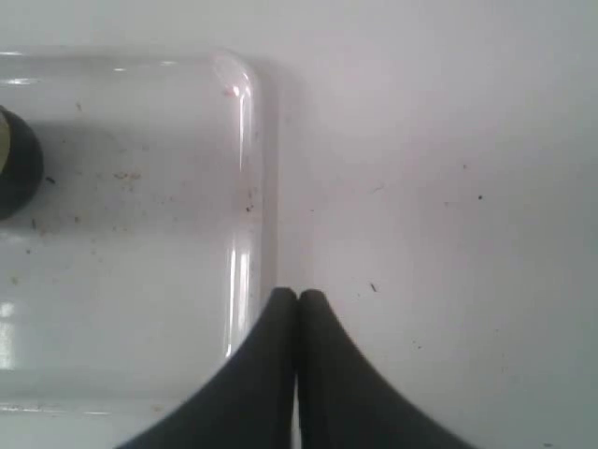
Input: How far left/right, up/down and in/out from the fingertips is the bottle in inches? Round it.
Output: 5 in left, 0 in up, 5 in forward
